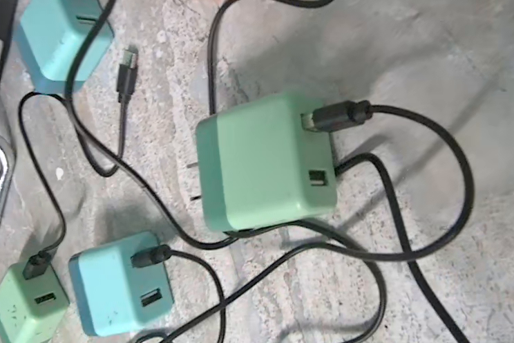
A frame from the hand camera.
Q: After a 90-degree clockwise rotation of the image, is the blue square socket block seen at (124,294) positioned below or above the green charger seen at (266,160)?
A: above
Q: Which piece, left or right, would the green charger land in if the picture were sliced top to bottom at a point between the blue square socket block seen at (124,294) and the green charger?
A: right
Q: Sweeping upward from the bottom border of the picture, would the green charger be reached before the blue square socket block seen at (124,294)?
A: no
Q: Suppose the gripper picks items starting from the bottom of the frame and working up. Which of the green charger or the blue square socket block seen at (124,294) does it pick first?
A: the blue square socket block
